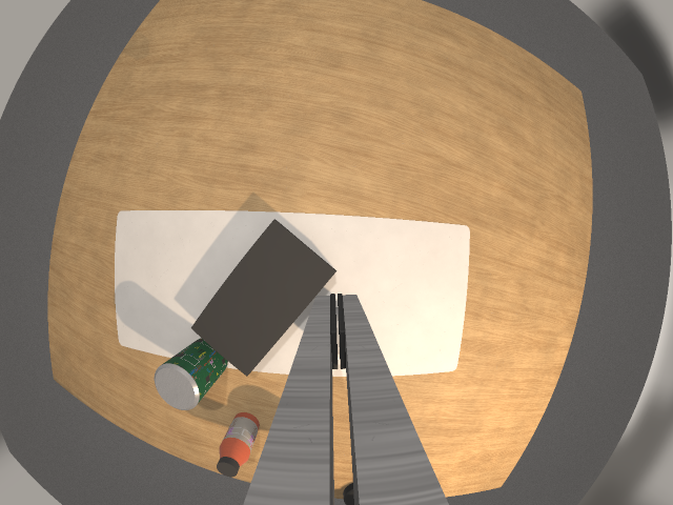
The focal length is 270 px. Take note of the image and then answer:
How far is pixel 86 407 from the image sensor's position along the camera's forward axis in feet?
3.730

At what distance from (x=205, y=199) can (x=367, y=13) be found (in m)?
0.491

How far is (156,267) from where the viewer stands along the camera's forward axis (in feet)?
1.212

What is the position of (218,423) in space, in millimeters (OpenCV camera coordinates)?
(-209, 302, 373)

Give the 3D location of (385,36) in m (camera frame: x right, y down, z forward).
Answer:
(0.095, -0.420, 0.396)

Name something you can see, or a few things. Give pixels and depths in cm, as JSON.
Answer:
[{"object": "box", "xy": [262, 298], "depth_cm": 33.2}, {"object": "bottle", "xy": [238, 444], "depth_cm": 29.2}, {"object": "can", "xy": [189, 375], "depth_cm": 25.7}]

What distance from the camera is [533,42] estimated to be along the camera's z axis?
4.483ft

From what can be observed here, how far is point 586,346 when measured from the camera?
136.4 centimetres

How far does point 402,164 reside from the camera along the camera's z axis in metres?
0.394

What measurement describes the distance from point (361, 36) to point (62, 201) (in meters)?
0.710

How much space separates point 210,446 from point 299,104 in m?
0.630

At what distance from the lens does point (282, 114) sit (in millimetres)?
384

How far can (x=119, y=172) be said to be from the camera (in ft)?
1.198

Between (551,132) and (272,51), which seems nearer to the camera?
(272,51)

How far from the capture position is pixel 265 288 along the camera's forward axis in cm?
33.2

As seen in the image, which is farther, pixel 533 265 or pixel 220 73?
pixel 533 265

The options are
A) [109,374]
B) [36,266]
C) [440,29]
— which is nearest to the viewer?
[109,374]

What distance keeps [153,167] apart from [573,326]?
0.906 m
